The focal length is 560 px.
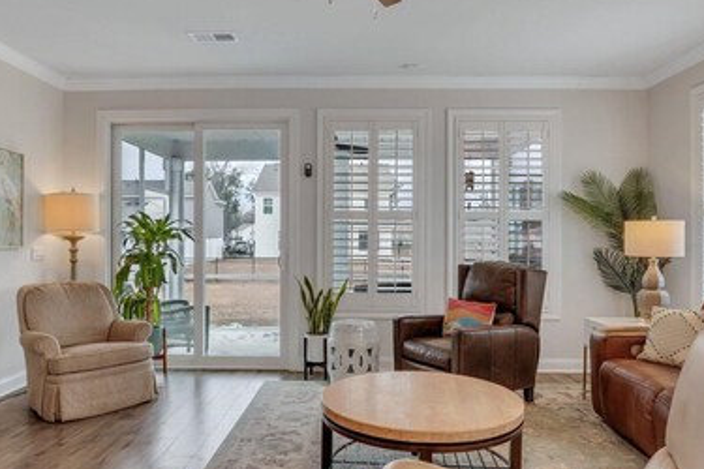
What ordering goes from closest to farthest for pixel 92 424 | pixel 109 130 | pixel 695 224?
1. pixel 92 424
2. pixel 695 224
3. pixel 109 130

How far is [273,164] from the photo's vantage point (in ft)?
16.9

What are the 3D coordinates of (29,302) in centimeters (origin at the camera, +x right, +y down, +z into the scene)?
(-222, 47, 384)

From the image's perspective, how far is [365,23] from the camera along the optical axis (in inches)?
148

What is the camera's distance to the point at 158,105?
5103mm

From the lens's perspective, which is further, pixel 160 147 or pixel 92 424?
pixel 160 147

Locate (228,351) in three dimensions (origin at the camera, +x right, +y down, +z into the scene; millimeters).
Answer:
(-1151, 1090, 5180)

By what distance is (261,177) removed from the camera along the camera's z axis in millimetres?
5172

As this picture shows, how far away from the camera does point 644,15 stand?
3641 mm

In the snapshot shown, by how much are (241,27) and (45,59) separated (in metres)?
1.83

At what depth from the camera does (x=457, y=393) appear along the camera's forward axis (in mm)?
2648

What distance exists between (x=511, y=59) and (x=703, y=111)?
148cm

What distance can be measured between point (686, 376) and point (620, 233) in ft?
13.0

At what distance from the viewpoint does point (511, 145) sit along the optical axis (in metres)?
5.04

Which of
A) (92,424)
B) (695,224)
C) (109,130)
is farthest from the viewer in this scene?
(109,130)

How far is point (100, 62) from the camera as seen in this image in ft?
15.1

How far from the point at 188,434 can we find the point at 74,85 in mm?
3438

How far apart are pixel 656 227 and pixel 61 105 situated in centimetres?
502

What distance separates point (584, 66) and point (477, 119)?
3.16 ft

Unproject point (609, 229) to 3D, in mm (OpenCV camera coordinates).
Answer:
(2223, -40, 4825)

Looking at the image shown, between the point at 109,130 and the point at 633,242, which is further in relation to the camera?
the point at 109,130

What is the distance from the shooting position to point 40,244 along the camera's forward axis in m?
4.69
